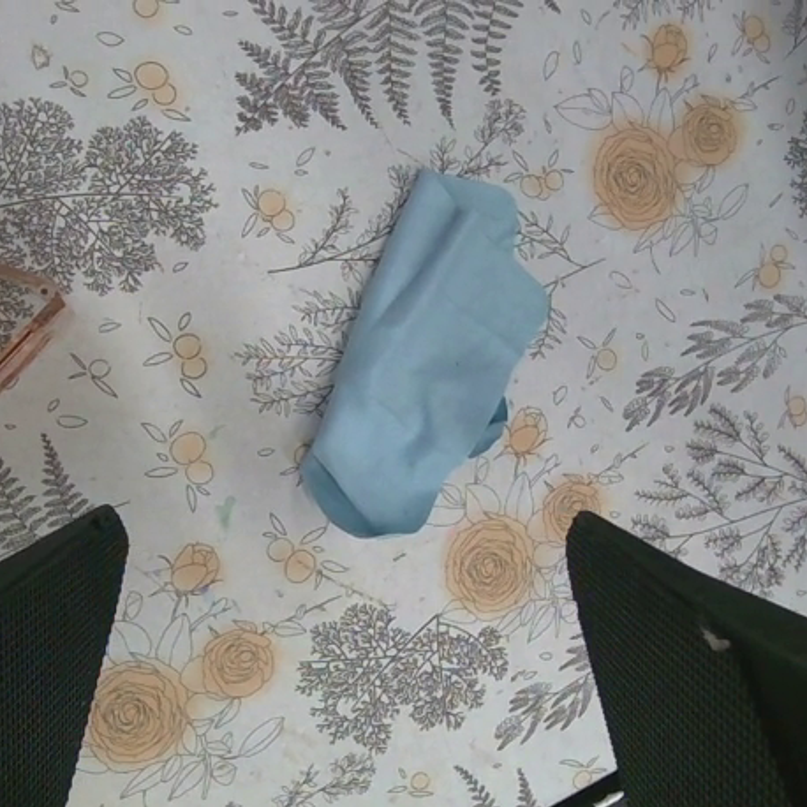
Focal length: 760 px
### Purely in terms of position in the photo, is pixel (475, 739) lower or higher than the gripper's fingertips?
Lower

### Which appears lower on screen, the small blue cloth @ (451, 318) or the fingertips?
The fingertips

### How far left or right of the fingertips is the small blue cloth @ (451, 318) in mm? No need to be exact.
Right 37 millimetres

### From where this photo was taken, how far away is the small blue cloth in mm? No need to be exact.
289 millimetres

